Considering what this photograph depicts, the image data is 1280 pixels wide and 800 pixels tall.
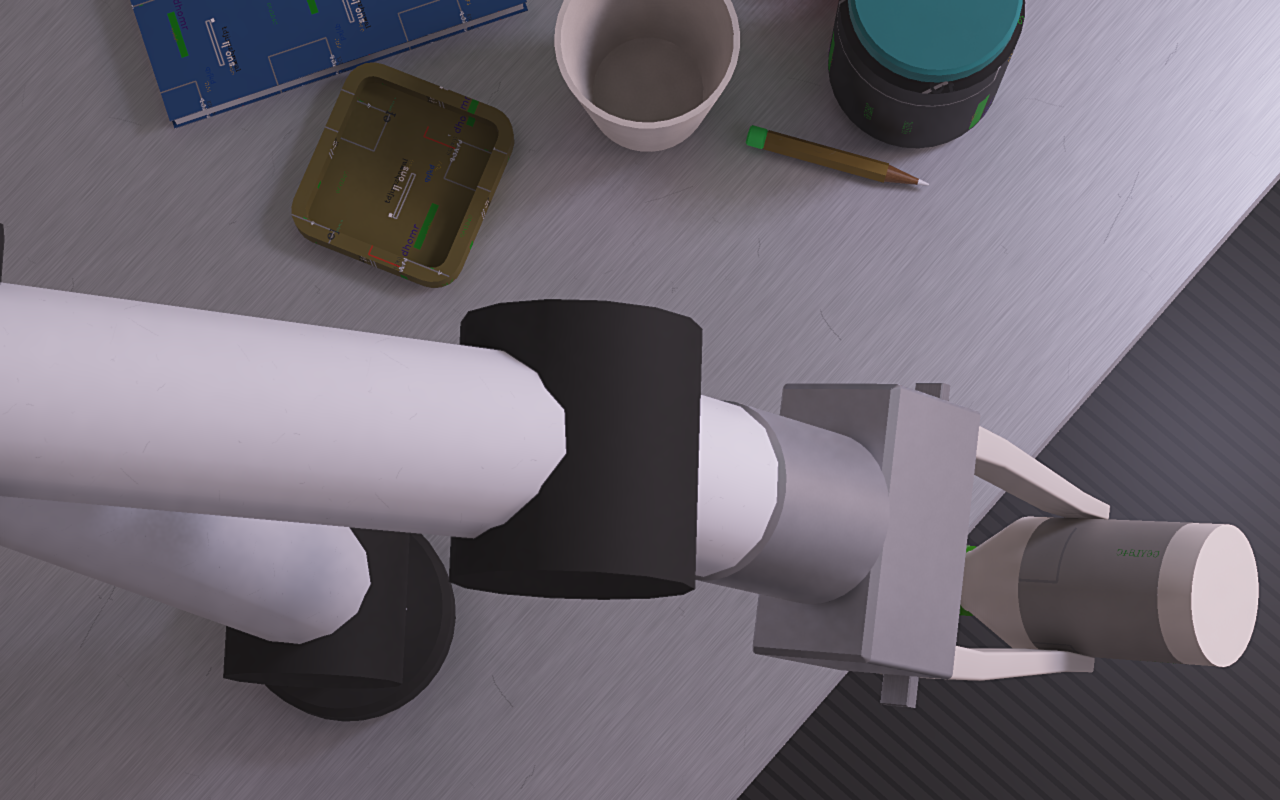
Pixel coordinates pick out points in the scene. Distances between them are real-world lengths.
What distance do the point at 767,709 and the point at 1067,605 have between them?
0.263 meters

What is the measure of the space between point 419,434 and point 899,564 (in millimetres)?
236

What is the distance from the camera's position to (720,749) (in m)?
1.339

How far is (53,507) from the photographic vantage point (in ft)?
2.791

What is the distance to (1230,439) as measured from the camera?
6.618 ft

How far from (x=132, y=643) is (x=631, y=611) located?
0.806 ft

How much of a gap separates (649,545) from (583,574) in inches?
0.88

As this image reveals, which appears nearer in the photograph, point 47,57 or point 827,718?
point 47,57

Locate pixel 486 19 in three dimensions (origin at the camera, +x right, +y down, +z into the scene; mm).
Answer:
(-78, -194, 1405)

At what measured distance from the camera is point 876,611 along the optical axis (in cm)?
98.1

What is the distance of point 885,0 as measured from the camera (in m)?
1.283

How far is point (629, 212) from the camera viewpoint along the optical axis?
1.389 m

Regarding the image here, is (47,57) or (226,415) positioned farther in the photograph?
(47,57)

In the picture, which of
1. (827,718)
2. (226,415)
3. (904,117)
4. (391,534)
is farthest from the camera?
(827,718)

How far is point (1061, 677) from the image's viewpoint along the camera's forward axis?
78.19 inches

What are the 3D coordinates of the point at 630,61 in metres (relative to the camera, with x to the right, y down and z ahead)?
(-0.005, -0.172, 1.400)

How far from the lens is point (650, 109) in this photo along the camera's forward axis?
1395 millimetres

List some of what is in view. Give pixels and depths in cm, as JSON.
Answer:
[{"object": "cup", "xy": [647, 64], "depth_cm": 139.9}, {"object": "bottle", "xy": [1116, 589], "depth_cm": 110.0}]
